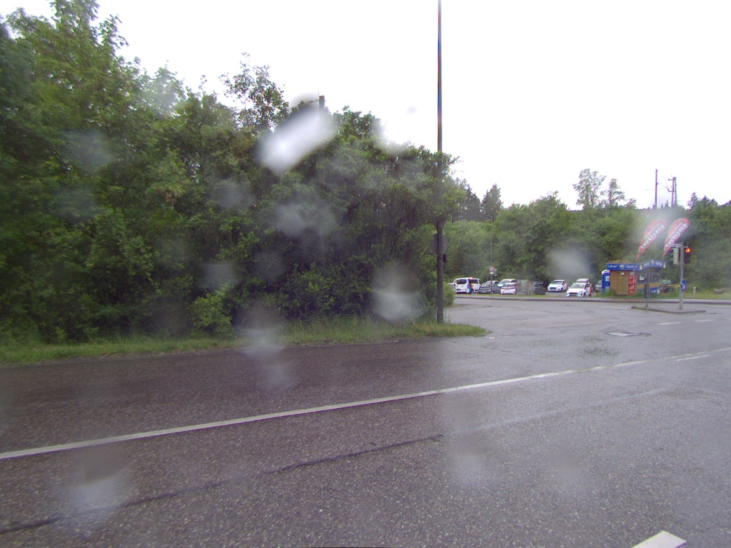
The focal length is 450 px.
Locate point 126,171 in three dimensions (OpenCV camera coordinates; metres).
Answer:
(-5.49, -2.27, 10.14)

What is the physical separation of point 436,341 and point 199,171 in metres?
6.69

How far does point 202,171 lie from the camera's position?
1019 centimetres

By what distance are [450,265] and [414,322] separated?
2487 inches

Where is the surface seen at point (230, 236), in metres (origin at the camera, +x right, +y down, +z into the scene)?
(-3.49, -0.93, 11.49)

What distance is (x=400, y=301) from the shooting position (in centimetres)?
1258

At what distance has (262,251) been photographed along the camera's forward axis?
1167 centimetres

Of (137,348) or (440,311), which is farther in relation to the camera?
(440,311)

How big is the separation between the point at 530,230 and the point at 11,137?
65.3 meters

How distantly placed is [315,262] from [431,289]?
148 inches

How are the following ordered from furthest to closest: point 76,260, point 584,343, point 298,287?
point 298,287 → point 584,343 → point 76,260

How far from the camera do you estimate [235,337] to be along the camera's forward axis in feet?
31.2

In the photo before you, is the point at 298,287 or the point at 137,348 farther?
the point at 298,287

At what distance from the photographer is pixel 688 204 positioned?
62698mm

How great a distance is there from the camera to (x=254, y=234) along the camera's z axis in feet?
36.0

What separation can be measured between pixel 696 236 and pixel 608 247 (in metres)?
9.41

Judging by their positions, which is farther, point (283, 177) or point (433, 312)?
point (433, 312)

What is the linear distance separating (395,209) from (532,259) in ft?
204

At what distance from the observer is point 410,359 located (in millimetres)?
12530

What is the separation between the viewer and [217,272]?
1101 cm

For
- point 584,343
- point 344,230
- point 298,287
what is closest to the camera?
point 584,343

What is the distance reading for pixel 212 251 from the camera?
10.7 metres

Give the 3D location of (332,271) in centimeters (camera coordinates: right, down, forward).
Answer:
(-89, -6, 1209)
